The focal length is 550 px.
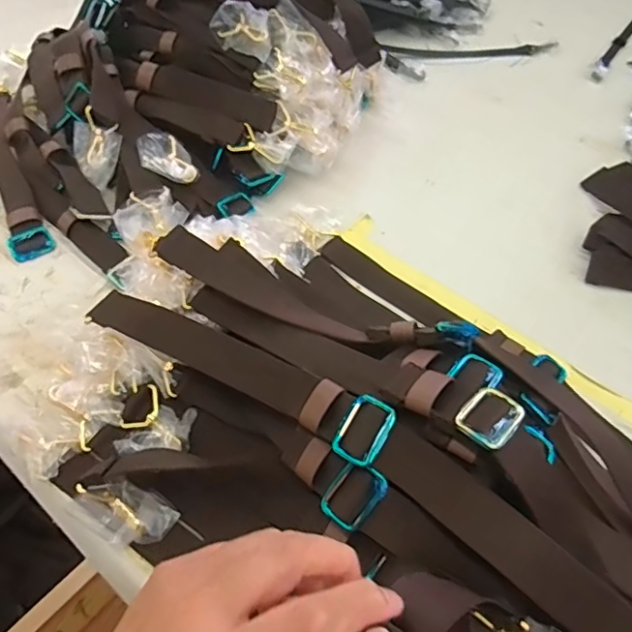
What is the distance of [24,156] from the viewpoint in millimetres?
655

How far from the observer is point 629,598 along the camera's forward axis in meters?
0.352

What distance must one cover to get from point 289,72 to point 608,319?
45.1 cm

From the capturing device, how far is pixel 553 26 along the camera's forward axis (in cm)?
96.4

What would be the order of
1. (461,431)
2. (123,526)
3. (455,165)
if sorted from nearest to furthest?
1. (461,431)
2. (123,526)
3. (455,165)

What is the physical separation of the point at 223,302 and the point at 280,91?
0.985 ft

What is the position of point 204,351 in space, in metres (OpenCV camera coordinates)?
(-0.091, 0.029, 0.450)

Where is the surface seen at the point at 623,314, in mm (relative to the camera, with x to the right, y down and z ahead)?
(327, -2, 590)

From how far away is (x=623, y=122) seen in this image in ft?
2.572

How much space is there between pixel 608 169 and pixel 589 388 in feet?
1.100

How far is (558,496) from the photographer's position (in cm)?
35.6

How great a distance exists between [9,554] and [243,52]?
1021 mm

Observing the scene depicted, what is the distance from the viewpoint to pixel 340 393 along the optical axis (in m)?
0.391

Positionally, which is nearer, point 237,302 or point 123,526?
point 123,526

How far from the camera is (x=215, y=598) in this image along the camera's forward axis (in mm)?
246

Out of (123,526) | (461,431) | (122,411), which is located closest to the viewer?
(461,431)

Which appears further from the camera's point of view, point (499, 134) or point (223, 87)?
point (499, 134)

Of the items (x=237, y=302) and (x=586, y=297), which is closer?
(x=237, y=302)

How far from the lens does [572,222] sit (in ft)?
2.195

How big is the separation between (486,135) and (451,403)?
0.551 metres

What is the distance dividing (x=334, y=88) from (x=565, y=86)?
0.400 meters

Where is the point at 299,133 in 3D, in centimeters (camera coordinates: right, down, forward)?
(-2.0, -21.8, 65.7)

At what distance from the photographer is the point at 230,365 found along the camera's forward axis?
0.440 metres
